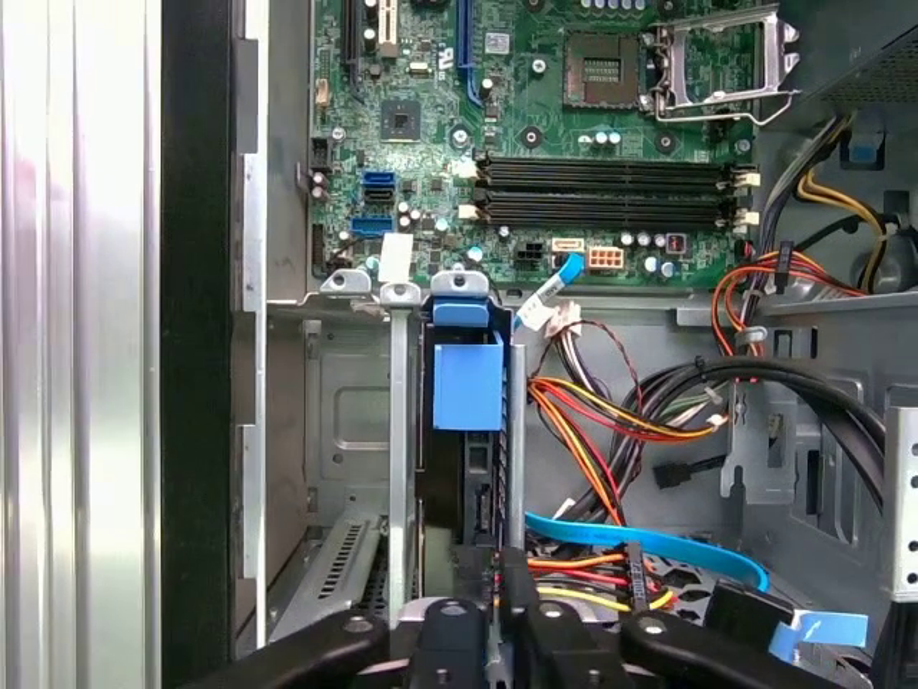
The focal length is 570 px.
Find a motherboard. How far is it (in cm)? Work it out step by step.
Position in the image: (485, 128)
Edges: (310, 141), (752, 144)
Apparent size = sqrt((752 - 310)^2 + (144 - 141)^2) = 442 px
Physical size ≈ 24.5 cm
Depth = focal length * physical size / apparent size = 570 * 24.5 / 442 = 31.6 cm
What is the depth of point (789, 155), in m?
0.329
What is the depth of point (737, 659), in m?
0.094
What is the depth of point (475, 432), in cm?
17.9
